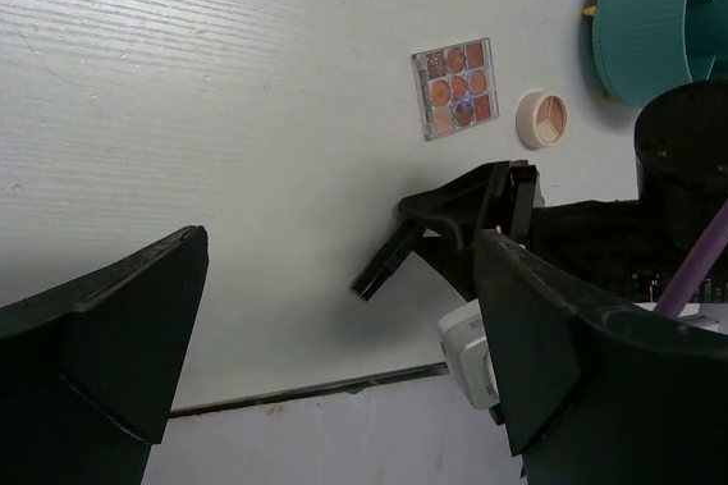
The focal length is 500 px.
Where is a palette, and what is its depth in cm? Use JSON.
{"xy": [452, 74], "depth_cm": 38.6}
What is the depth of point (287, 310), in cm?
33.8
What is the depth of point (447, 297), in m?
0.416
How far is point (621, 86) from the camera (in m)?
0.451
